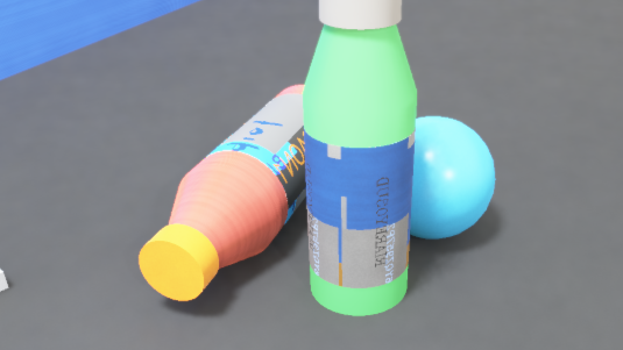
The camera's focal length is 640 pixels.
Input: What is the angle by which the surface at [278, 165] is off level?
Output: Approximately 48 deg
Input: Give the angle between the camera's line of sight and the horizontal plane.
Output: Approximately 28 deg
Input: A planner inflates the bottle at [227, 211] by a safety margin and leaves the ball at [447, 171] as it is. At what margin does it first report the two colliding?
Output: Approximately 1.3 in
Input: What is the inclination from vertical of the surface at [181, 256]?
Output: Approximately 1 deg
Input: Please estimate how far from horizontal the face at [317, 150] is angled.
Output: Approximately 90 deg
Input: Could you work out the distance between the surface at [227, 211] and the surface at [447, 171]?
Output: Approximately 3.9 in
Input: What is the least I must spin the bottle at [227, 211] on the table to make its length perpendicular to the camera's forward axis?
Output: Approximately 69 deg
